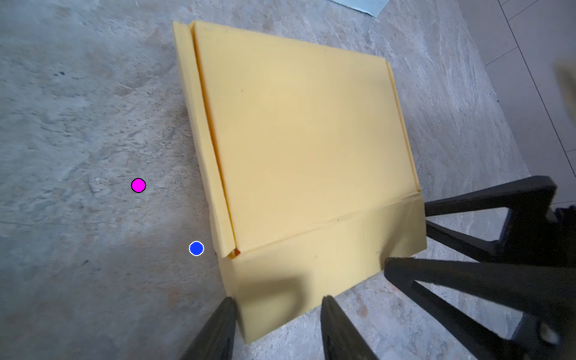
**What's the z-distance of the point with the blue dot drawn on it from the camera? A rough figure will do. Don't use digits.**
Twelve centimetres

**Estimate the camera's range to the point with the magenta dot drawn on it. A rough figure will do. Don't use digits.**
Eleven centimetres

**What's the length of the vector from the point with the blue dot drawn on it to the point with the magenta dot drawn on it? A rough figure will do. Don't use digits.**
Five centimetres

